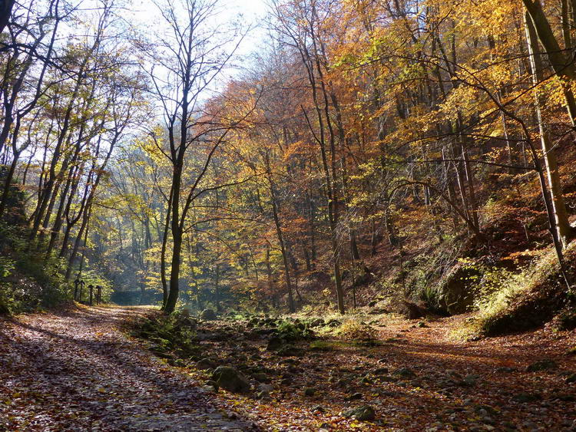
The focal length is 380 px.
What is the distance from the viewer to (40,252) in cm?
1602

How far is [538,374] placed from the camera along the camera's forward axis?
18.4 ft

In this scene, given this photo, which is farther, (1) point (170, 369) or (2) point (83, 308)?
(2) point (83, 308)

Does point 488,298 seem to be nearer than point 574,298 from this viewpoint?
No

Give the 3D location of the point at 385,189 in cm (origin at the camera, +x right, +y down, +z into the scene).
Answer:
(187, -52, 721)

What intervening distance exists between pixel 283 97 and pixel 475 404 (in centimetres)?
1964

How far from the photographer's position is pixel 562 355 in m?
6.30

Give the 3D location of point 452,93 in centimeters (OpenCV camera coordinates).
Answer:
(470, -348, 1070)

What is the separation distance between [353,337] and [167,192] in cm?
2547

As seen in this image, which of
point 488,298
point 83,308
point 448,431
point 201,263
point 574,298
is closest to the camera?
point 448,431

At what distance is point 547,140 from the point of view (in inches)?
339

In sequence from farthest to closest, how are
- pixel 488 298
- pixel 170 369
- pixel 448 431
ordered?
pixel 488 298 > pixel 170 369 > pixel 448 431

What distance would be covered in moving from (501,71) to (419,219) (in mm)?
6273

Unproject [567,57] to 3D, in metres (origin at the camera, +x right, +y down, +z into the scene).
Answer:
(5.11, -2.90, 6.86)

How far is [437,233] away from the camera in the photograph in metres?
14.6

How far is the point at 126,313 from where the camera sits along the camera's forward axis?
1511 cm

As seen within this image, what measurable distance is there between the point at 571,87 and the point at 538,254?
14.7 ft

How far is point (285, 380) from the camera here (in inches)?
257

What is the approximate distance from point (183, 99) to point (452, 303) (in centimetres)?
1252

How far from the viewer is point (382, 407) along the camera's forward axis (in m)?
4.89

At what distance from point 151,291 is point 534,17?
1631 inches

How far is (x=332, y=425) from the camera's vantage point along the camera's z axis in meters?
4.26

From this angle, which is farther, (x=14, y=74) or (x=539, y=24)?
(x=14, y=74)
